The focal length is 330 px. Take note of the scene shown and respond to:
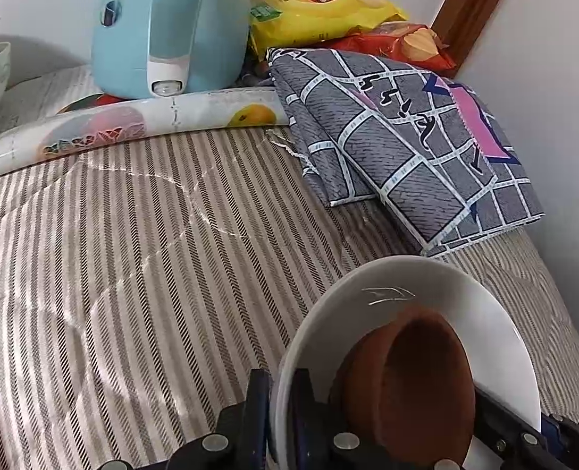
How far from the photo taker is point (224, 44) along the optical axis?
24.1cm

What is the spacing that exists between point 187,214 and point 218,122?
8.6 centimetres

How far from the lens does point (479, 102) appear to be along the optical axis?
0.325m

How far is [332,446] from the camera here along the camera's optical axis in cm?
6.8

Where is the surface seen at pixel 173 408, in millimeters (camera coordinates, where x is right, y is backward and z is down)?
(-52, -125, 76)

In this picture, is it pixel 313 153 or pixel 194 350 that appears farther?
pixel 313 153

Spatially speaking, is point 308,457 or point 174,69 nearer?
point 308,457

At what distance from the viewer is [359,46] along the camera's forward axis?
0.307m

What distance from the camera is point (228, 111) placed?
23.4 centimetres

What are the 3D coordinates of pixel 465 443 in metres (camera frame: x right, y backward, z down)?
(0.078, -0.105, 0.085)

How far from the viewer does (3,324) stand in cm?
12.0

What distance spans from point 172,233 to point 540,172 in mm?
493

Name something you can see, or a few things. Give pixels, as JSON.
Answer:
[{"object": "kettle", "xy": [177, 6]}]

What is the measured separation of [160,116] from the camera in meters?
0.212

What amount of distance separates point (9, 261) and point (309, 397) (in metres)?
0.184

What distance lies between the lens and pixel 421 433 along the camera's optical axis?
0.111 metres

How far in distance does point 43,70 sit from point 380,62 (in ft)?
1.201

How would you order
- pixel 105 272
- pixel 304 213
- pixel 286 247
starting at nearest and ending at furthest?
pixel 105 272 → pixel 286 247 → pixel 304 213
